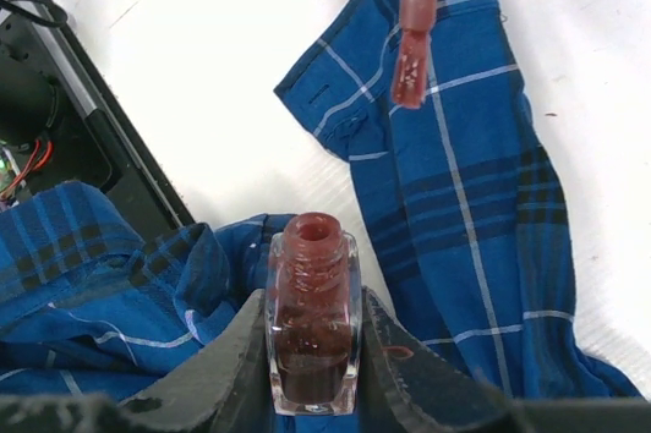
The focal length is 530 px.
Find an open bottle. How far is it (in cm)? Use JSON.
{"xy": [313, 316], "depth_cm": 10.7}
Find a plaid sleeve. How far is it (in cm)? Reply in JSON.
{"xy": [463, 181], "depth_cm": 26.1}
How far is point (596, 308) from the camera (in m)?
0.27
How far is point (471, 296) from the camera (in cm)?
25.4
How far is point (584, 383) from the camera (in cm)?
24.7
